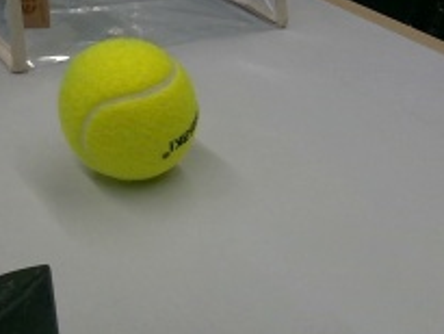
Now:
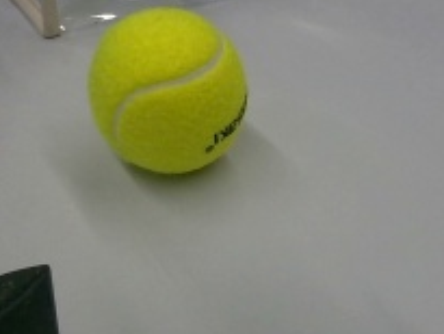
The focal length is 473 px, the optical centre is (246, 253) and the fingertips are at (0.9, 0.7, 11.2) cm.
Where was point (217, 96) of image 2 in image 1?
[172, 109]
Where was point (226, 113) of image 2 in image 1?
[180, 124]
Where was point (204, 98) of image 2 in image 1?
[161, 110]
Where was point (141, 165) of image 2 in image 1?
[106, 173]
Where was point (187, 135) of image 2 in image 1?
[146, 142]
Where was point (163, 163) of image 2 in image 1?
[126, 168]
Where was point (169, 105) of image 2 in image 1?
[131, 115]
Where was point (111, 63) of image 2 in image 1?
[80, 81]
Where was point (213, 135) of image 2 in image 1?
[169, 143]
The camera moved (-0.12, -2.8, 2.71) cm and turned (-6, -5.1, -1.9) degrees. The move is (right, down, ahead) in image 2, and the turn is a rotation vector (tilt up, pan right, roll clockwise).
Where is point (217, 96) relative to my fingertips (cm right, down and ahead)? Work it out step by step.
Same point in image 1: (172, 109)
Lens distortion: small
Without the rotation = (172, 109) rotated by (6, 5.1, 1.9) degrees = (218, 53)
Parallax in y = 53 - 96 = -43 px
Pixels from centre = 53 - 253 = -200 px
Depth = (focal length * move down - pixels from centre * move ahead) / parallax = (473 * (-2.8) - (-200) * 2.71) / (-43) = (-1324.4 - (-542)) / (-43) = -782.4 / (-43) = 18.2 cm
Right of the camera = (x - centre x) * depth / focal length = (217 - 246) * 18.2 / 473 = -1.1 cm
Down from the camera = (y - centre y) * depth / focal length = (96 - 253) * 18.2 / 473 = -6.0 cm
Offset = (right, down, depth) - fingertips = (-1.1, -6.0, 18.2) - (0.9, 0.7, 11.2) = (-2.0, -6.7, 7.0) cm
Would closing now pinch that exact spot? no
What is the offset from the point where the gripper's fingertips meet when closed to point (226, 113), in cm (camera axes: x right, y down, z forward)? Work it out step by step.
Same point in image 1: (180, 124)
Lens distortion: small
Without the rotation = (180, 124) rotated by (6, 5.1, 1.9) degrees = (226, 69)
Parallax in y = 69 - 113 = -44 px
Pixels from centre = 69 - 253 = -184 px
Depth = (focal length * move down - pixels from centre * move ahead) / parallax = (473 * (-2.8) - (-184) * 2.71) / (-44) = (-1324.4 - (-498.64)) / (-44) = -825.76 / (-44) = 18.8 cm
Right of the camera = (x - centre x) * depth / focal length = (226 - 246) * 18.8 / 473 = -0.8 cm
Down from the camera = (y - centre y) * depth / focal length = (113 - 253) * 18.8 / 473 = -5.6 cm
Offset = (right, down, depth) - fingertips = (-0.8, -5.6, 18.8) - (0.9, 0.7, 11.2) = (-1.7, -6.3, 7.6) cm
Would closing now pinch that exact spot? no
